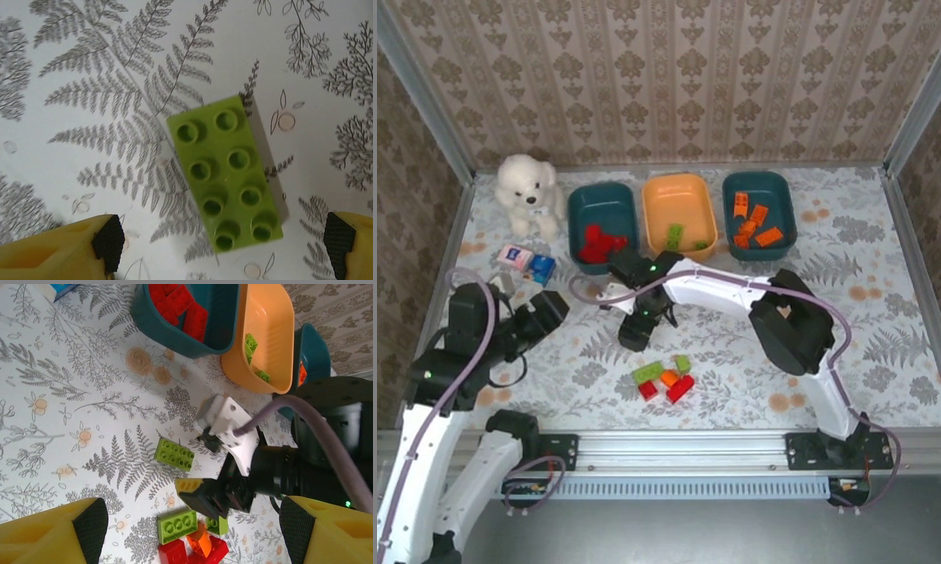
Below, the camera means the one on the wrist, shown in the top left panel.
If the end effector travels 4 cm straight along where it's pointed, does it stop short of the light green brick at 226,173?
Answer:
no
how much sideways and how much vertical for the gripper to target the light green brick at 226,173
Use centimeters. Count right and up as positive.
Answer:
(0.1, 0.7)
